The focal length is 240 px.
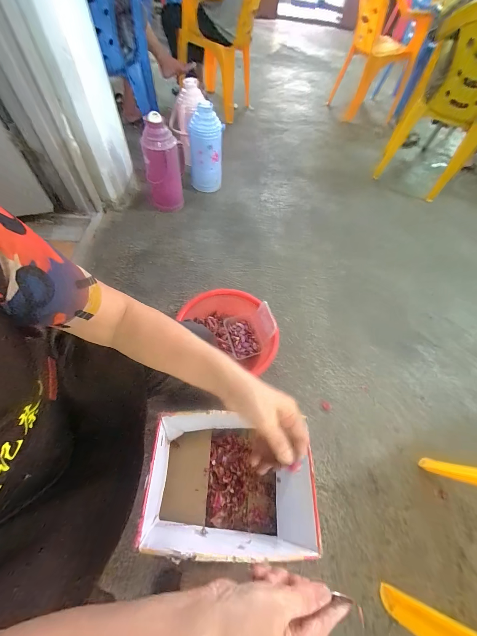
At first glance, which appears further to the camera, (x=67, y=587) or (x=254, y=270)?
(x=254, y=270)

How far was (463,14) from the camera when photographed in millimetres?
978

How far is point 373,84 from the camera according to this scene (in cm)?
190.7

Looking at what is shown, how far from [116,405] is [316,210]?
4.322 feet

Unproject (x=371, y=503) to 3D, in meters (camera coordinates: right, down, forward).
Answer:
(0.376, 0.525, 0.684)

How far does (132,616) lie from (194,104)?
5.636 feet

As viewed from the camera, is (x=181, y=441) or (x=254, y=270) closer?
(x=181, y=441)

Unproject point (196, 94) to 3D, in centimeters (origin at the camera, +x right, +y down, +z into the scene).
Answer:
(-21.6, -115.8, 125.0)

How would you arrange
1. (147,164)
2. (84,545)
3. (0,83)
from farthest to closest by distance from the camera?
(147,164) → (0,83) → (84,545)

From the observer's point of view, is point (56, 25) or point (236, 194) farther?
point (236, 194)

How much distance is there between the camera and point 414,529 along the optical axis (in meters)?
0.67

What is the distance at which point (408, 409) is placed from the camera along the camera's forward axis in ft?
2.78

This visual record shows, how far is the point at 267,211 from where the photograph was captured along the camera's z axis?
1.32m

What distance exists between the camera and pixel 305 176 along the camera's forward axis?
152.2 centimetres

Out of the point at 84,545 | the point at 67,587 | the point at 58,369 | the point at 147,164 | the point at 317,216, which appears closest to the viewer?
the point at 67,587

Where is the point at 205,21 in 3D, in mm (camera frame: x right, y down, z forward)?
(-206, -1860, 1513)

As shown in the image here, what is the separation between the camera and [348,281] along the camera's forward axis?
1.11m

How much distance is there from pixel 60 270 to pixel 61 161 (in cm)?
100.5

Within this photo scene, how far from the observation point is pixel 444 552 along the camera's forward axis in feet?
2.14

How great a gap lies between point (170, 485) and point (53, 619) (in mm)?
439

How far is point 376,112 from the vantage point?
203.6 cm

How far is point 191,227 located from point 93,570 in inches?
46.40

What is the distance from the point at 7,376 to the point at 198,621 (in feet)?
0.97
